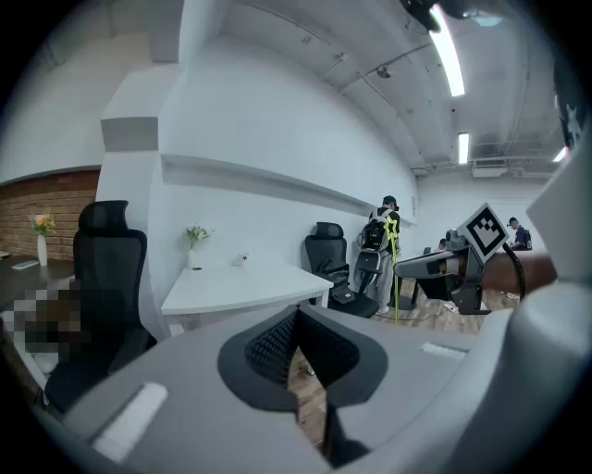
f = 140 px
deeper object, the spot at pixel <200, 305> vs the spot at pixel <298, 155>:
the spot at pixel <298, 155>
true distance the spot at pixel <358, 225> to the spot at pixel <193, 227>:
1.9 m
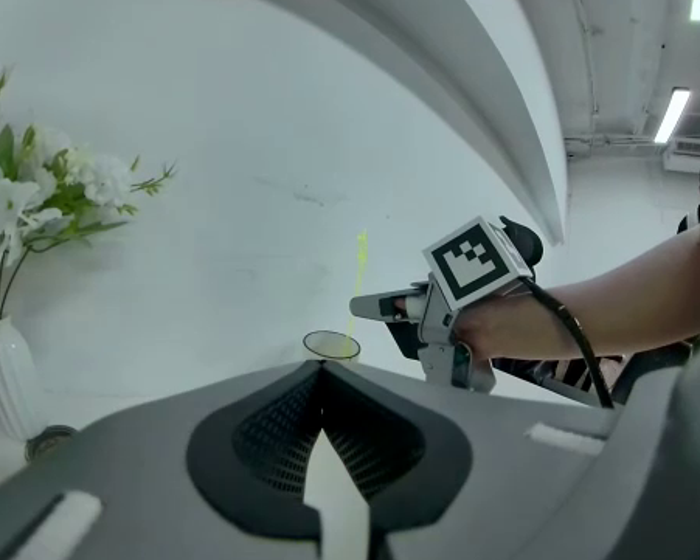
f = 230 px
deeper object, the spot at pixel <280, 281> vs the spot at pixel <436, 238>:
the spot at pixel <436, 238>
true distance the spot at pixel <477, 81> to the spot at pixel <104, 323>:
0.9 m
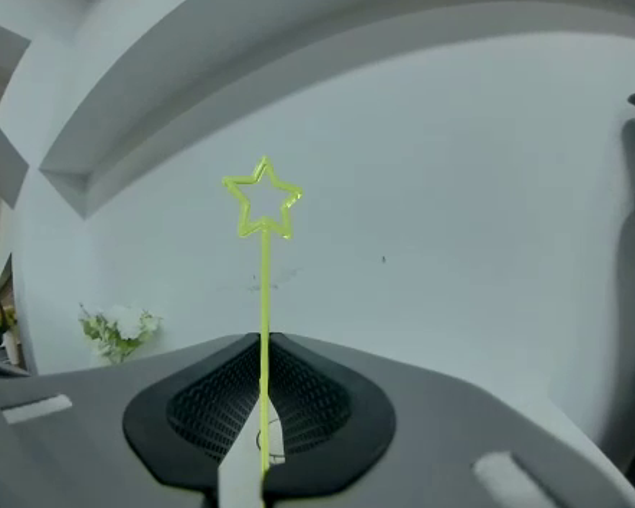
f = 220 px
deeper object, the spot at pixel <449, 340> vs the spot at pixel <100, 147>:
the spot at pixel <100, 147>
true distance the spot at pixel <439, 213> to the spot at pixel <268, 42>:
0.4 m
